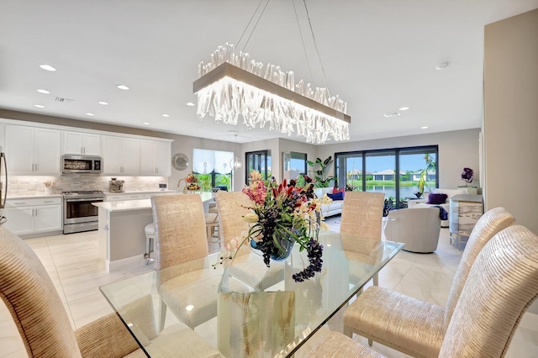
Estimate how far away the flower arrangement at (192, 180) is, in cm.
399.2
